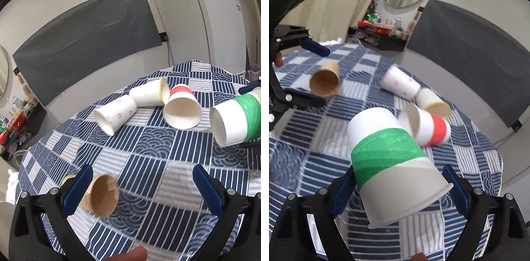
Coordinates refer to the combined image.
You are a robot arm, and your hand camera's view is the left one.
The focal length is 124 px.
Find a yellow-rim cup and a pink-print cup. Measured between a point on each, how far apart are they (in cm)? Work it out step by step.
Yellow-rim cup: pixel (151, 94), depth ≈ 27.1 cm
Pink-print cup: pixel (114, 116), depth ≈ 25.4 cm
Difference across the image ≈ 9.3 cm
Depth difference = 27.1 − 25.4 = 1.7 cm
Total distance = √(difference across the image² + depth difference²) = √(9.3² + 1.7²) = 9.5 cm
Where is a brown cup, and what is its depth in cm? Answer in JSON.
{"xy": [100, 196], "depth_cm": 18.9}
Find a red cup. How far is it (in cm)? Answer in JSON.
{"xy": [182, 109], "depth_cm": 22.9}
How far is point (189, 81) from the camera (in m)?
0.348
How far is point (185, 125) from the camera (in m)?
0.241
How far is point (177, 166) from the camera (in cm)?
19.3
